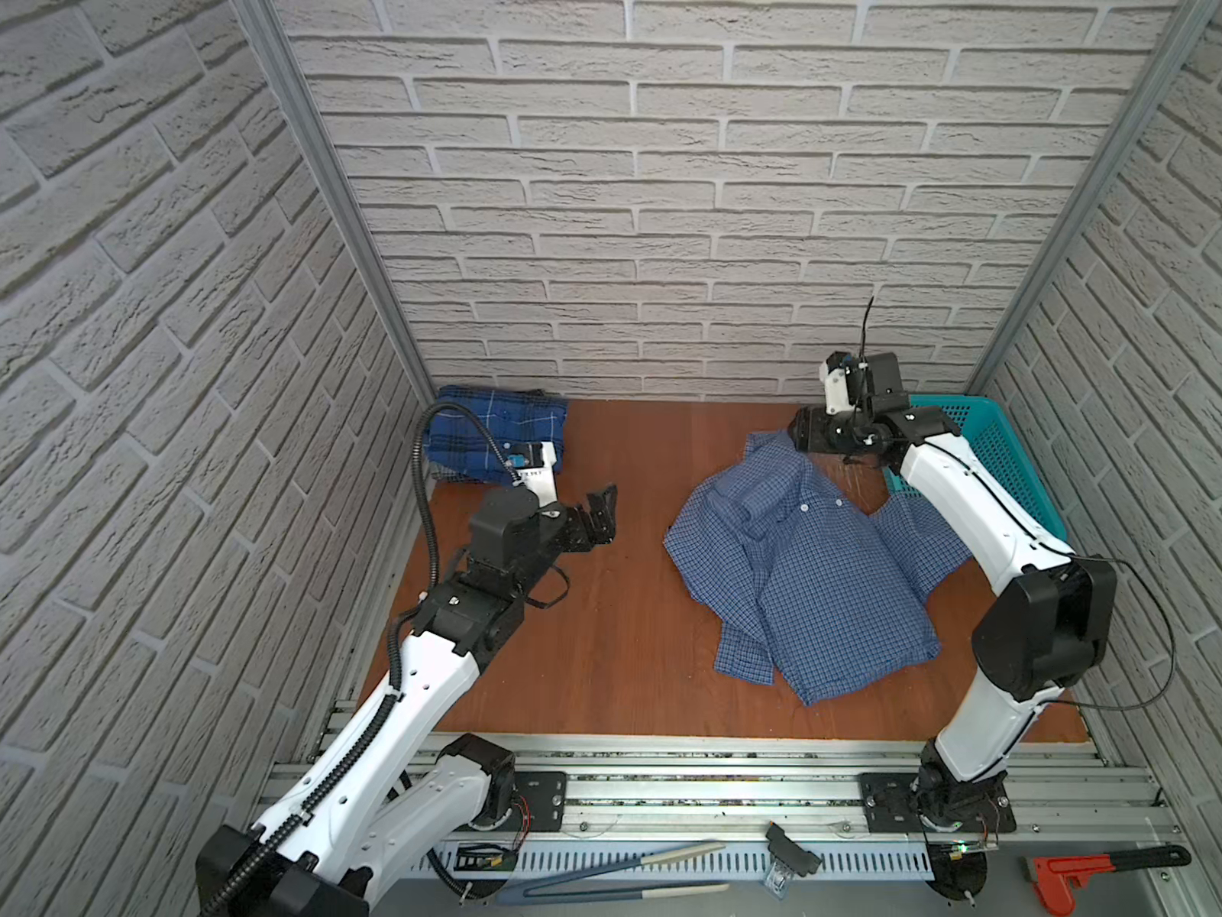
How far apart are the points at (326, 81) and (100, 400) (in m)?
0.557
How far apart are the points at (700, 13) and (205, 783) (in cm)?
114.3
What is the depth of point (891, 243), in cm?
99.1
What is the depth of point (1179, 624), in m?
0.739
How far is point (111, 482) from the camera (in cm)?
53.8
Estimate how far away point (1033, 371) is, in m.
1.057
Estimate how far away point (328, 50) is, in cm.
75.9
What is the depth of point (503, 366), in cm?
119.7
